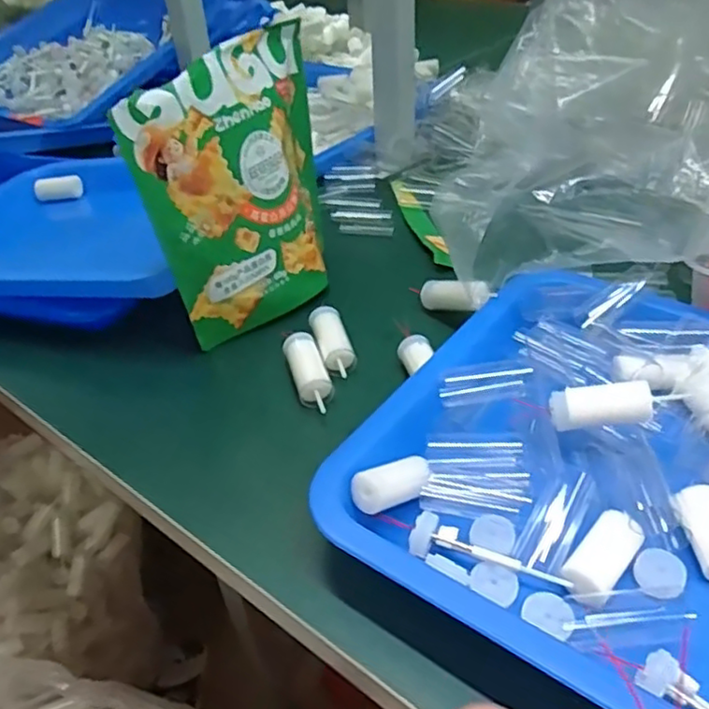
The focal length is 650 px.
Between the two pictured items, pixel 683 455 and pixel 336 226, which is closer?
pixel 683 455

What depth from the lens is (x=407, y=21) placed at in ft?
1.949

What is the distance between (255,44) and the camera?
0.427m

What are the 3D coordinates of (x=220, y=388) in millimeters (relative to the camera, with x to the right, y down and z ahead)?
(-95, 24, 463)

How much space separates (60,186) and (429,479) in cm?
48.8

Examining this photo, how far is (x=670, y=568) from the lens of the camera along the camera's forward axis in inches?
11.17

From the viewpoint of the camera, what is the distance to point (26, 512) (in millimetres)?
763

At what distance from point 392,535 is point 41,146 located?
26.04 inches

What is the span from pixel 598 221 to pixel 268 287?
0.726ft

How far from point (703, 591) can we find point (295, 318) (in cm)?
29.0

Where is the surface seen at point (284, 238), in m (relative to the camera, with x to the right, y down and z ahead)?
(-0.048, -0.080, 0.449)

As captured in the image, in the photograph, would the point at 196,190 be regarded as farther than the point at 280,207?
No

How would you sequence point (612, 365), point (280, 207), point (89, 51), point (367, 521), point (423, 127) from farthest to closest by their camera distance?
1. point (89, 51)
2. point (423, 127)
3. point (280, 207)
4. point (612, 365)
5. point (367, 521)

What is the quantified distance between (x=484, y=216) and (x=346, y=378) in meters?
0.142

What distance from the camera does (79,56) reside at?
792 mm

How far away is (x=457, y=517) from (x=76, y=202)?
0.505m

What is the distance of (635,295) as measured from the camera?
0.404 meters

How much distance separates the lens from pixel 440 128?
0.668 m

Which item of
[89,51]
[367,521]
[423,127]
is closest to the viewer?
[367,521]

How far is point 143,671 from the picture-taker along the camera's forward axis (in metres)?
0.862

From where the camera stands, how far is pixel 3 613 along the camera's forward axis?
690 millimetres

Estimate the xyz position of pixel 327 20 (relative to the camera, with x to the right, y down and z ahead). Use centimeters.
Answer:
(-4.2, -53.0, 103.5)

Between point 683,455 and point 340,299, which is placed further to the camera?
point 340,299
